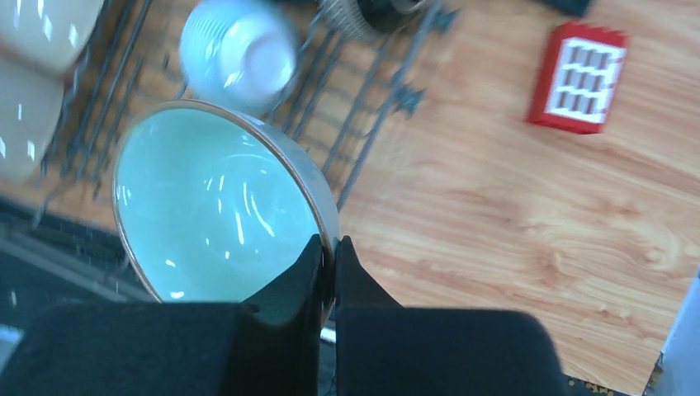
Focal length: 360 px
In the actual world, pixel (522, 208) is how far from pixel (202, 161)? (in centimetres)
~34.7 cm

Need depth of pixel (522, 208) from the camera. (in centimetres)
~39.3 cm

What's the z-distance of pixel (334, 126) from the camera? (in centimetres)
~38.4 cm

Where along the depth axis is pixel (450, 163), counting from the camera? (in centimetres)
~38.8 cm

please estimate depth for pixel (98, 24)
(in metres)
~0.310 m

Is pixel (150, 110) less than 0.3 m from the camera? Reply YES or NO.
YES

